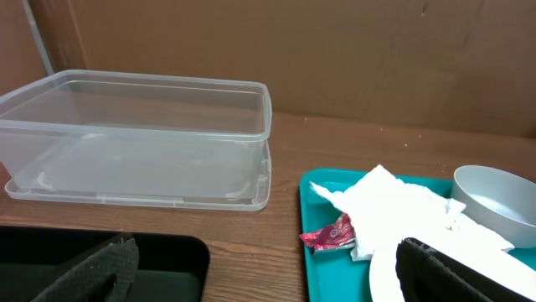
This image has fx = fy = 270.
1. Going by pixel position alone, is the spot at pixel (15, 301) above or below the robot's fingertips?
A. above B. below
B. below
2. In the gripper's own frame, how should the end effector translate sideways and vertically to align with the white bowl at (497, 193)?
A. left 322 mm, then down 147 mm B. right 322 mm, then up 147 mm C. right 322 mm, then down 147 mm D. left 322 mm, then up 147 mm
C. right 322 mm, then down 147 mm
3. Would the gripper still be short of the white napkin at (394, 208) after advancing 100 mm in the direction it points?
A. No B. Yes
B. Yes
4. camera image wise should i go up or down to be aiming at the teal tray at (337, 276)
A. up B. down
B. down
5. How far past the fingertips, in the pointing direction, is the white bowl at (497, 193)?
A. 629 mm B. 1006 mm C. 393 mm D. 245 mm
D. 245 mm
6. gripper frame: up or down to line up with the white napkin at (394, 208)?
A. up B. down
B. down
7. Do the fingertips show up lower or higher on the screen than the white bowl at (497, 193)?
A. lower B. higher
A. lower
